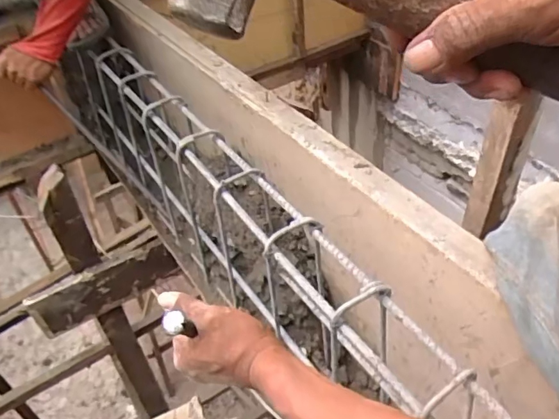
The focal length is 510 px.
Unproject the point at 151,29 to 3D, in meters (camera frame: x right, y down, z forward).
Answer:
(-0.279, -0.394, 1.119)

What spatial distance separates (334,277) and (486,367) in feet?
0.973

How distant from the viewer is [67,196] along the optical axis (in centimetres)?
103.3

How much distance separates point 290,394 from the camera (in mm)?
383

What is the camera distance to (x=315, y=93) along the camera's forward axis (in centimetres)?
251.9

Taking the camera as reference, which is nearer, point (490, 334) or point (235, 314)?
point (235, 314)

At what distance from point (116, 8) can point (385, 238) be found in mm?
898

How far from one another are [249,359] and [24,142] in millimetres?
1231

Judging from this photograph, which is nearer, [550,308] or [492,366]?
[550,308]

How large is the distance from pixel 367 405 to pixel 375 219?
0.366m

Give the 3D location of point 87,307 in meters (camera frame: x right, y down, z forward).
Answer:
(-0.446, 0.227, 1.190)

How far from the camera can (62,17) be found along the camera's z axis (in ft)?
3.290

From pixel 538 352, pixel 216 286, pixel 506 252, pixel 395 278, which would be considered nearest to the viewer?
pixel 538 352

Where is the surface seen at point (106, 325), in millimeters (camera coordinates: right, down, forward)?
(-444, 299, 1317)

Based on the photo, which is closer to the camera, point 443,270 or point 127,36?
point 443,270

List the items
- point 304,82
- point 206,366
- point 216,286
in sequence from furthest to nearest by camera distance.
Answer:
point 304,82 → point 216,286 → point 206,366

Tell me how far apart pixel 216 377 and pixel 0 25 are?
1.136 m

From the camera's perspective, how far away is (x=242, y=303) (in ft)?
2.992

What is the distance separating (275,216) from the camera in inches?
34.61

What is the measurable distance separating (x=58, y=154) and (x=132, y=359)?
24.31 inches

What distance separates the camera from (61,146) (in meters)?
1.456

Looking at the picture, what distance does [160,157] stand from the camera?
1.231 m

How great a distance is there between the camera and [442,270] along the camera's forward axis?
61.8 centimetres
